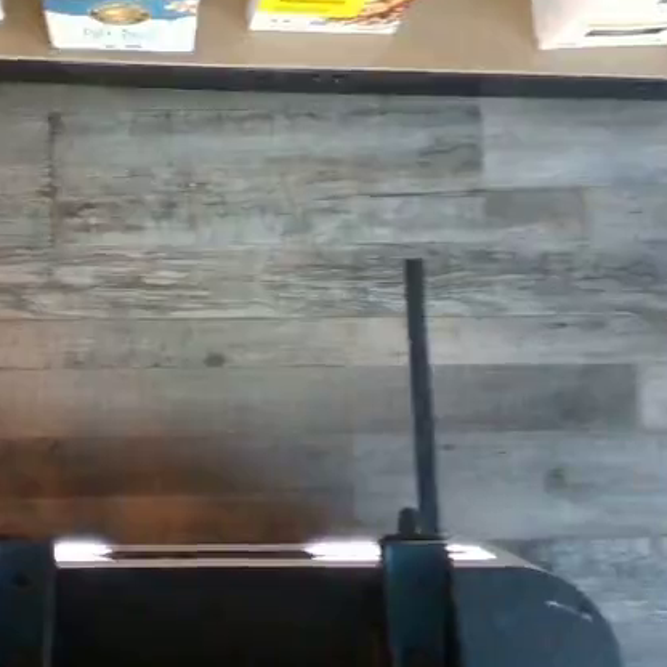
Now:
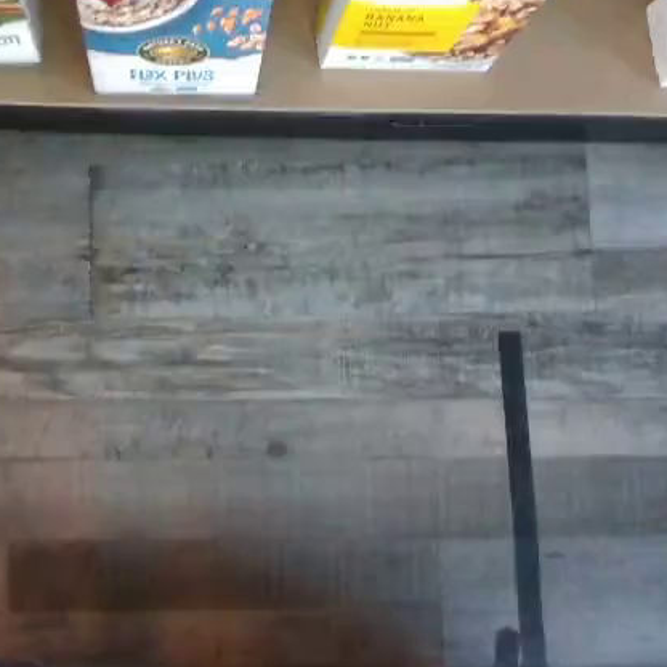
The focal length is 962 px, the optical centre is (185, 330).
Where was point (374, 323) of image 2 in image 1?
[298, 251]
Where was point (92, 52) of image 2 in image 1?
[49, 12]
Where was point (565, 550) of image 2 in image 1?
[457, 443]
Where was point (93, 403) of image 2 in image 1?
[54, 321]
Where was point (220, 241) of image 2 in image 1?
[165, 180]
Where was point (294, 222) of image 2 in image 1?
[229, 163]
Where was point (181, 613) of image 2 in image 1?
[131, 499]
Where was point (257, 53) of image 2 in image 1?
[191, 16]
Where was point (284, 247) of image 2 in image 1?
[221, 186]
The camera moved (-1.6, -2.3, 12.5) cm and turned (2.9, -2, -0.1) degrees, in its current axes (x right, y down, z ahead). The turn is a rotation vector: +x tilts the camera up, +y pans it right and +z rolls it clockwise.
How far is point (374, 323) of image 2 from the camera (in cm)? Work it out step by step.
Same point in image 1: (298, 251)
Lens distortion: small
Corrected for the turn = (298, 251) rotated by (-2.9, 2, 0.1) degrees = (332, 300)
Disparity in x = 332 - 374 = -42 px
Pixels from centre = 332 - 185 = 147 px
Depth = (focal length × move right - pixels from centre × move ahead) / disparity = (962 × (-1.6) - 147 × 12.5) / (-42) = (-1539.2 - 1837.5) / (-42) = -3376.7 / (-42) = 80.4 cm
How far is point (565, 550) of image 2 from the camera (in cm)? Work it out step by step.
Same point in image 1: (457, 443)
Lens distortion: small
Corrected for the turn = (457, 443) rotated by (-2.9, 2, 0.1) degrees = (496, 495)
Disparity in x = 496 - 565 = -69 px
Pixels from centre = 496 - 185 = 311 px
Depth = (focal length × move right - pixels from centre × move ahead) / disparity = (962 × (-1.6) - 311 × 12.5) / (-69) = (-1539.2 - 3887.5) / (-69) = -5426.7 / (-69) = 78.6 cm
